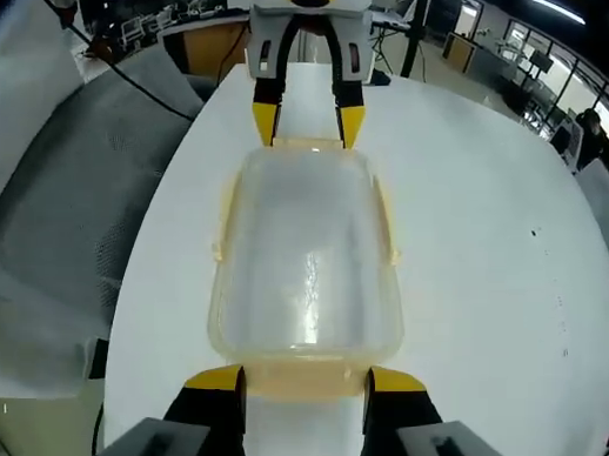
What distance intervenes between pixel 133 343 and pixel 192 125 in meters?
0.350

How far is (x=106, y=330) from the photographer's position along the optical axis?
0.187 metres

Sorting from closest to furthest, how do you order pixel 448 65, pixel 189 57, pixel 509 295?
1. pixel 509 295
2. pixel 189 57
3. pixel 448 65

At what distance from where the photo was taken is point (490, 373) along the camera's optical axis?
17.8 cm

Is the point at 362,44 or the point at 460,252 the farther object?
the point at 460,252

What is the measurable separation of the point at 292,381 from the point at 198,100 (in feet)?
1.635

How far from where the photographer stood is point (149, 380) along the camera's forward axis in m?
0.165

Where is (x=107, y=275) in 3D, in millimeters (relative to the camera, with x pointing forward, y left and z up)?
(221, 233, -51)

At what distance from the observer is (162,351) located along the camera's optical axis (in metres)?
0.182

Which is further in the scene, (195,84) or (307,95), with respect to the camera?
(195,84)

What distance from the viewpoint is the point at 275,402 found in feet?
0.551

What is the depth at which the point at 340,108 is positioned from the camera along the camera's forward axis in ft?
0.621

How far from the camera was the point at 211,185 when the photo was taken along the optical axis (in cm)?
29.4

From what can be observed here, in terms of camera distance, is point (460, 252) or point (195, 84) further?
point (195, 84)

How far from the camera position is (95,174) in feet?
0.765

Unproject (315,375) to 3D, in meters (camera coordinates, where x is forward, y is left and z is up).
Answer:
(0.106, -0.006, -0.072)

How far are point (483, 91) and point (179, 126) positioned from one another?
479.6cm

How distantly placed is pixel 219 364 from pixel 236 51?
2.044 m

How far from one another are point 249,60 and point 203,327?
0.238 metres

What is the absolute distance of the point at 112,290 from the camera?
0.219m

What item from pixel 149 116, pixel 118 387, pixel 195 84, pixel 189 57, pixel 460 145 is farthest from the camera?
pixel 189 57

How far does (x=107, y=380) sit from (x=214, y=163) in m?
0.299

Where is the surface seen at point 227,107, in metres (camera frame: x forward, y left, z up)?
(0.405, 0.140, 0.226)
